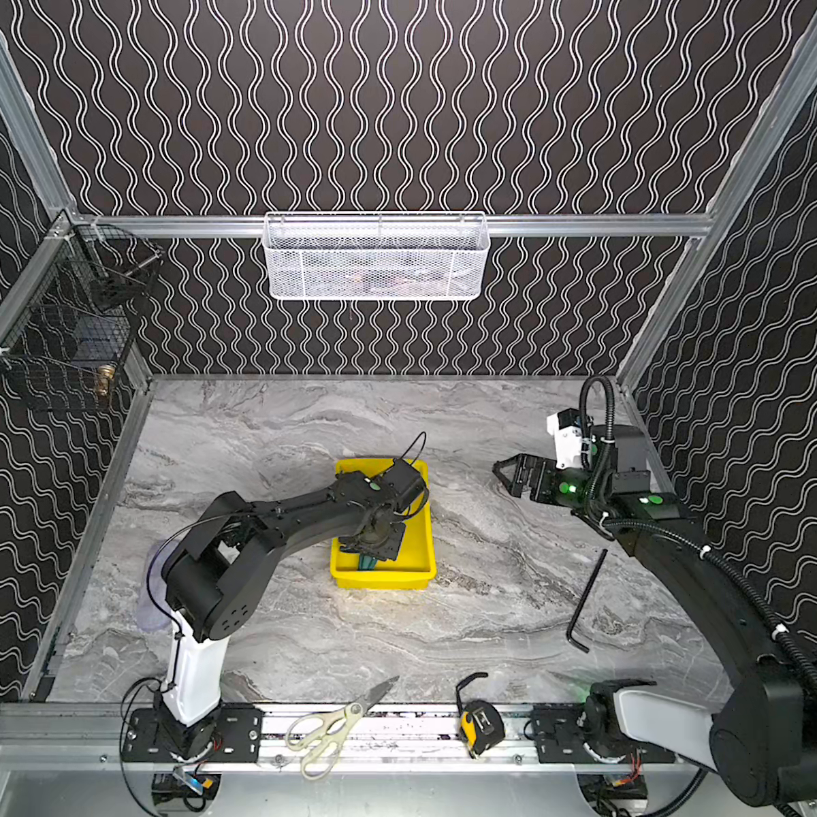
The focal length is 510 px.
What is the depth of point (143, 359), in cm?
123.3
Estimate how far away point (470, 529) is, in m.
0.981
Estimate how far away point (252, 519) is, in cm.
54.0
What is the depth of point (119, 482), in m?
1.072
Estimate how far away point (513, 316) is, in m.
1.146
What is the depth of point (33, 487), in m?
0.863
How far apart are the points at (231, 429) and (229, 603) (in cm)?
67.7
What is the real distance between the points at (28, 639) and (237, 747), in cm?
40.4
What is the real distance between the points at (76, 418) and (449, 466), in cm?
75.5
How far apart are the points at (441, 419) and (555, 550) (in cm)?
36.7
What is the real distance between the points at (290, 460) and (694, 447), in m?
0.822
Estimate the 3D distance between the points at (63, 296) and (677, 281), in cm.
120.5
